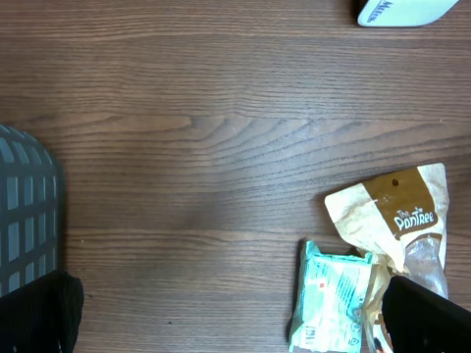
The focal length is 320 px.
Is nudging the white barcode scanner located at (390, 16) to the right in the camera frame the way to close the gap between it and the gripper?
no

If the wrist camera were remounted upside down, on which side of the white barcode scanner would the gripper show up in its photos, left or right?
right

